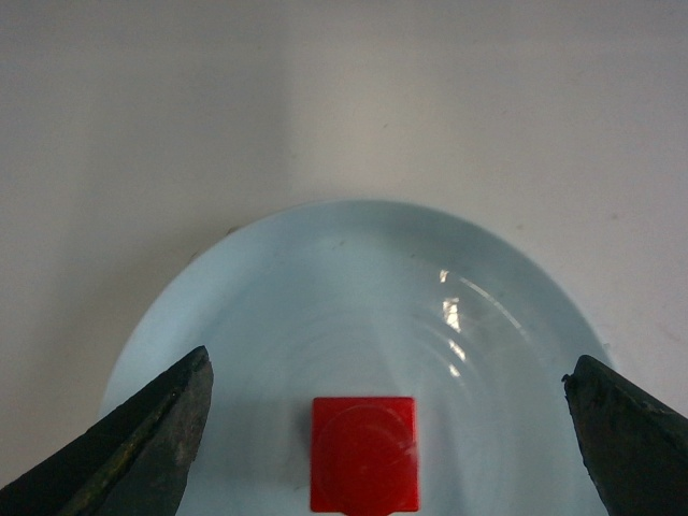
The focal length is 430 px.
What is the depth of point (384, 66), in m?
0.225
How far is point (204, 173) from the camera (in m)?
0.203
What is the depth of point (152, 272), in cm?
18.6
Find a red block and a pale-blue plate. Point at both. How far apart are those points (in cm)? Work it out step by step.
Red block: pixel (364, 455), depth: about 10.7 cm
Pale-blue plate: pixel (355, 280), depth: about 17.9 cm
Offset across the image: about 4.2 cm
Depth offset = 17.9 - 10.7 = 7.2 cm
Total distance = sqrt(offset across the image^2 + depth offset^2) = sqrt(4.2^2 + 7.2^2) = 8.3 cm
